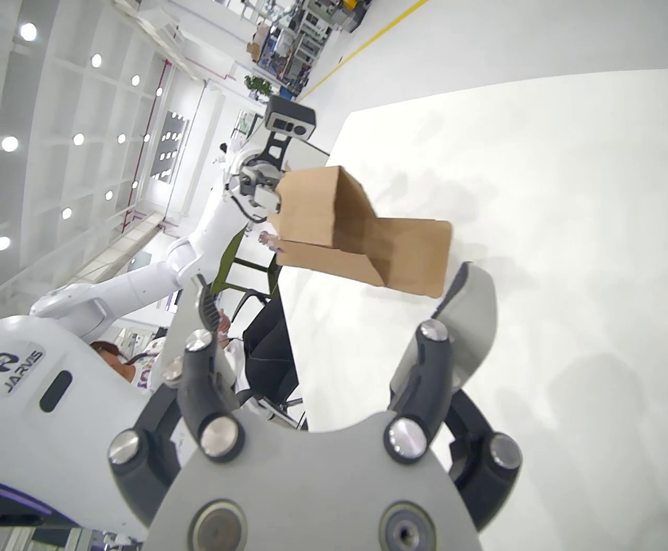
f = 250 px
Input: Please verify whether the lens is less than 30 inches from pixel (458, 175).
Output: yep
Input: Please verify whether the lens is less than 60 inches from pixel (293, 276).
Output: yep
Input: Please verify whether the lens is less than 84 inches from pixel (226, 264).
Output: yep
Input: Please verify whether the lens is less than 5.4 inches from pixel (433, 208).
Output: nope
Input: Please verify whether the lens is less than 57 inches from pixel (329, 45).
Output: nope
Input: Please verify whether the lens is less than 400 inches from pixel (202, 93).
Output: yep
